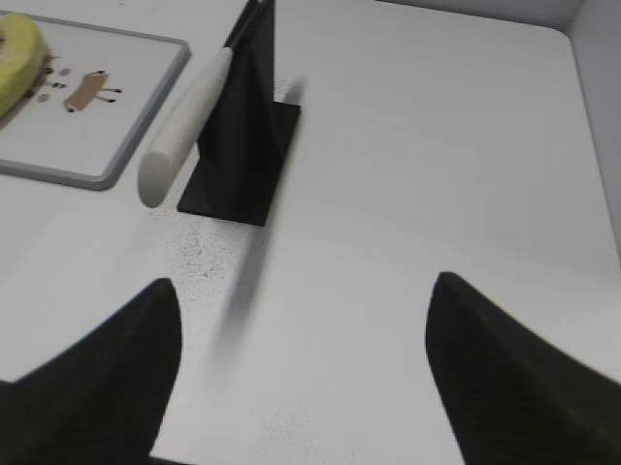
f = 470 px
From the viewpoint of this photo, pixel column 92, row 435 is 73 mm away.
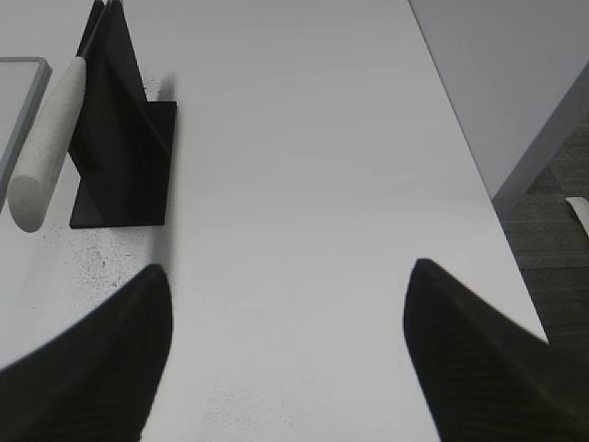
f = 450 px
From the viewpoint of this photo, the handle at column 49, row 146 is 253 mm away.
